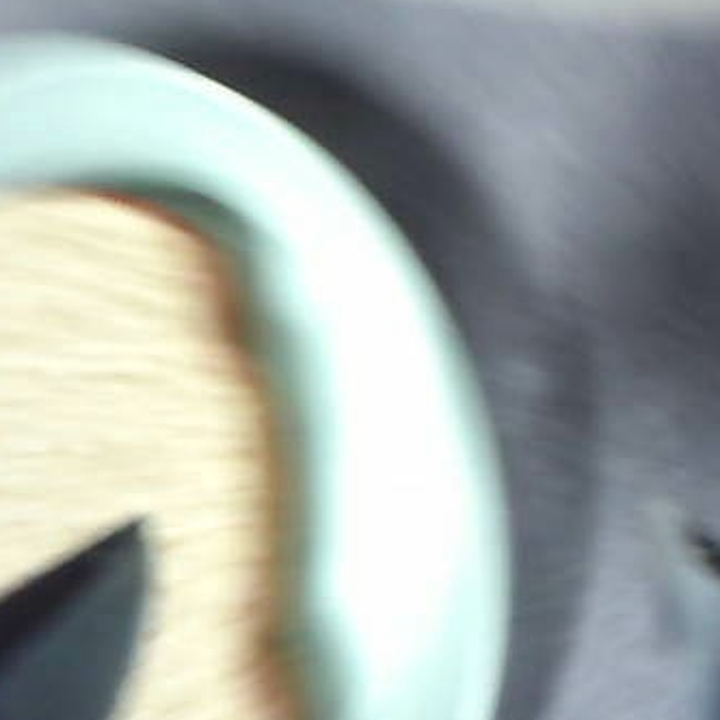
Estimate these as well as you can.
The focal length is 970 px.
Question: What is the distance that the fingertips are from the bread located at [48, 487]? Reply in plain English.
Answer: My estimate: 9.9 centimetres.

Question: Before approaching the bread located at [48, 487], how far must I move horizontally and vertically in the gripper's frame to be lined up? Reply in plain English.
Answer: Shift 7.3 centimetres left and 2.6 centimetres down.

